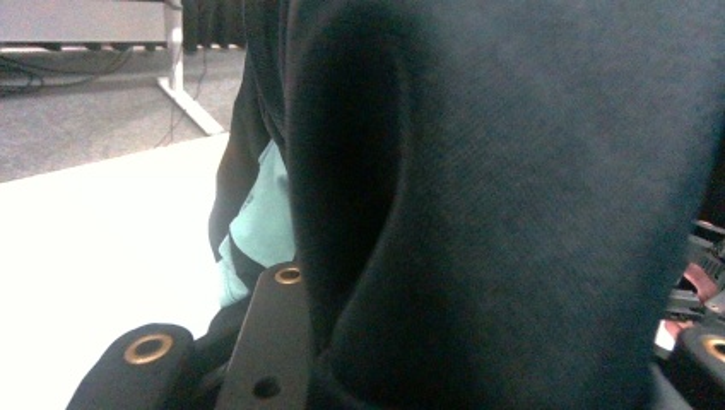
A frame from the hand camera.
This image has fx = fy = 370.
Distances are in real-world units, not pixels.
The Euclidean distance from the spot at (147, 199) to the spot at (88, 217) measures 5 cm.
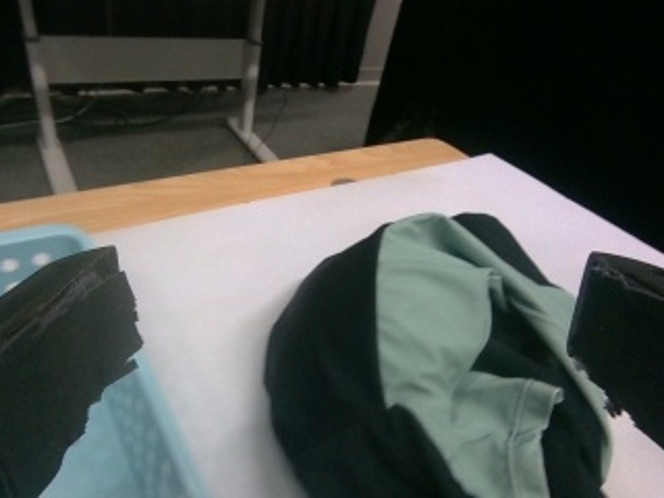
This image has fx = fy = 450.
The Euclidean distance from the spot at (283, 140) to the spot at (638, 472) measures 184 cm.
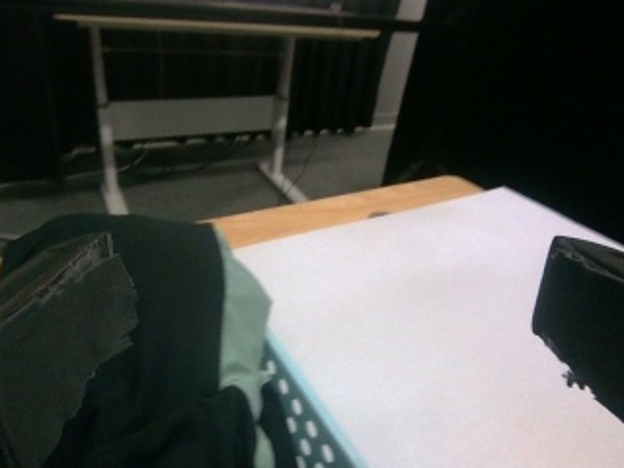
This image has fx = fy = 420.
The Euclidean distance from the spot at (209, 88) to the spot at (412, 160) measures 101 cm.
